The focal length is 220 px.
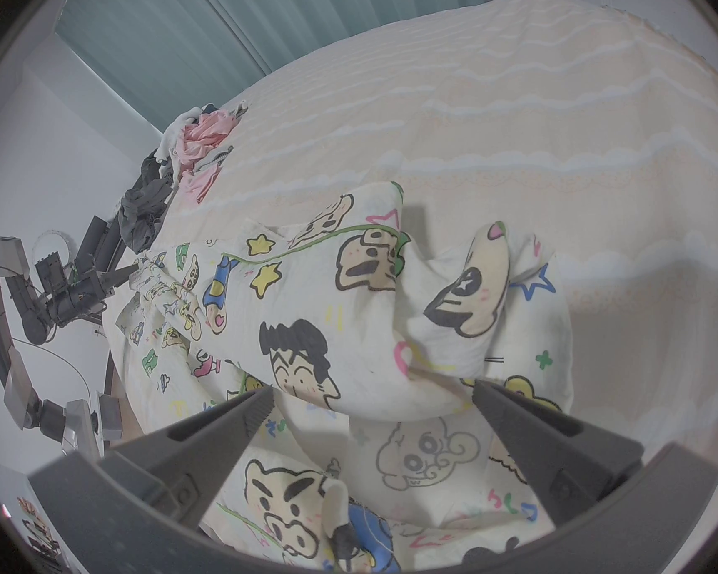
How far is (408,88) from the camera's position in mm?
198

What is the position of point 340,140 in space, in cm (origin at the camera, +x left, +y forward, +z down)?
(2.1, 20.4, -15.7)

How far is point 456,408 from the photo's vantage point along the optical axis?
83mm

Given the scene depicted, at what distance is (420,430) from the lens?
8.9 centimetres

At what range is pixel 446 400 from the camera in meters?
0.079

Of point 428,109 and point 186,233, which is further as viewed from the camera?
point 186,233

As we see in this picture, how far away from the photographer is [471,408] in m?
0.083

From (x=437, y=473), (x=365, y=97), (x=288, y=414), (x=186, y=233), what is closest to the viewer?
(x=437, y=473)

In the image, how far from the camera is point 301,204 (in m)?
0.187

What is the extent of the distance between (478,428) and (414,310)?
6.3 cm

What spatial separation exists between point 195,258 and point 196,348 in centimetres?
11.3

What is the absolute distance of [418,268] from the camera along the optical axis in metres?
0.096

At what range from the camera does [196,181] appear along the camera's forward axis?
0.367 metres

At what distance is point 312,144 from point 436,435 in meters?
0.293

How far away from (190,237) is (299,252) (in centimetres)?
29.3

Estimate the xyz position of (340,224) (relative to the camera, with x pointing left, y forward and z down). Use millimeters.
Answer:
(10, 114, -34)

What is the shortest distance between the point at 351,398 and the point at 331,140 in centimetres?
24.8

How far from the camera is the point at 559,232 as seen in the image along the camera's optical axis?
85 millimetres

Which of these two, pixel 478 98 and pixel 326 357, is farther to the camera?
pixel 478 98

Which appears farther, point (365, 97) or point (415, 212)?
point (365, 97)

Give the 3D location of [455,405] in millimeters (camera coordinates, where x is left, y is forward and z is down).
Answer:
(-41, 82, 52)

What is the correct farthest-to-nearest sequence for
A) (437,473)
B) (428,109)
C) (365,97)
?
(365,97) → (428,109) → (437,473)

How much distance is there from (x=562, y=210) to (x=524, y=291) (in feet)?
0.185
